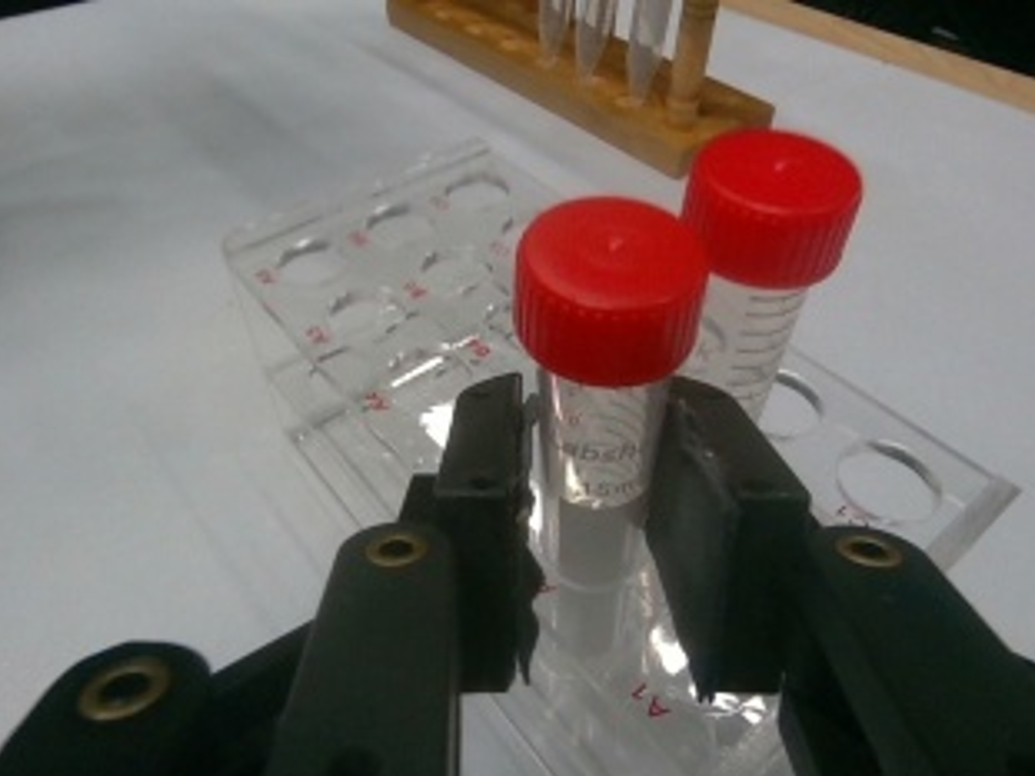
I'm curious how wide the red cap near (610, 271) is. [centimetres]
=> Just about 1.6 centimetres.
